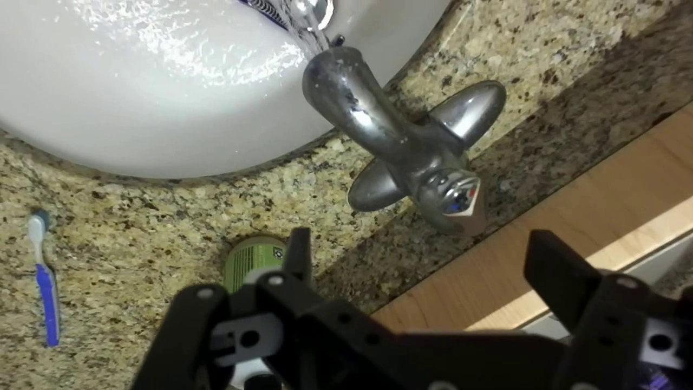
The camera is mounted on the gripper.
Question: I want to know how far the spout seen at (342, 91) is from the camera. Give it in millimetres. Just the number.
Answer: 222

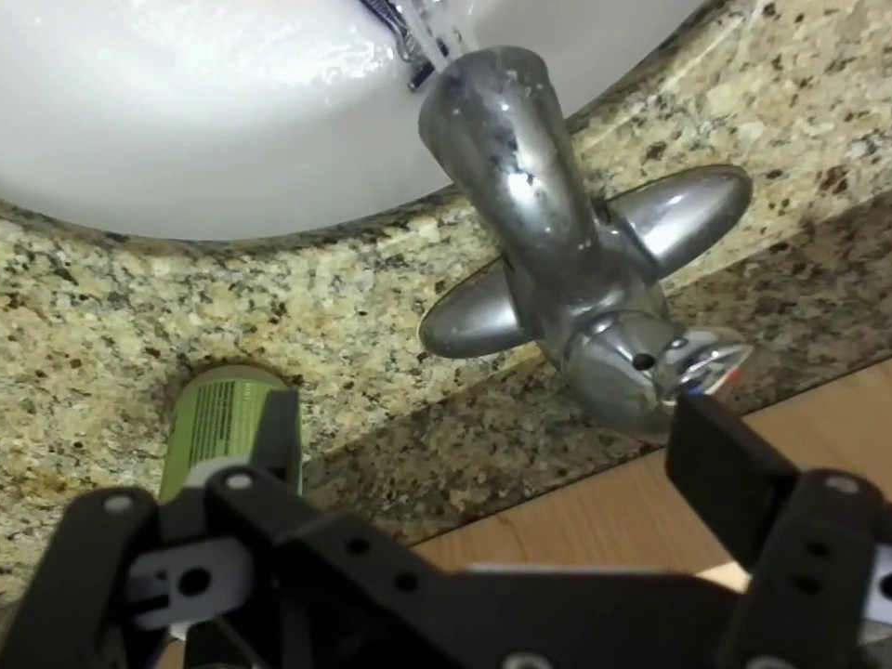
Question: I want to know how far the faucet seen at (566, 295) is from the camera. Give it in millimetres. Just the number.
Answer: 257

